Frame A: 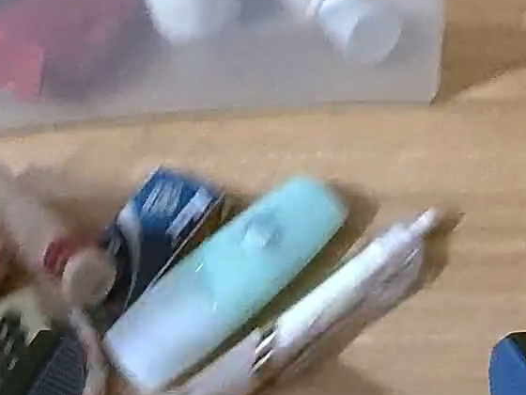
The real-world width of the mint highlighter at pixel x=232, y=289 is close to 2.5 centimeters.
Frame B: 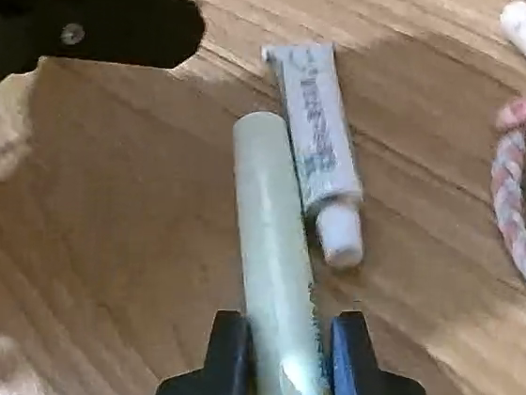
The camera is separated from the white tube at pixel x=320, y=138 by 14.9 centimeters.
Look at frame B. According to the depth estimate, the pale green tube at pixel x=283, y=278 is 12.4 centimeters from the camera.
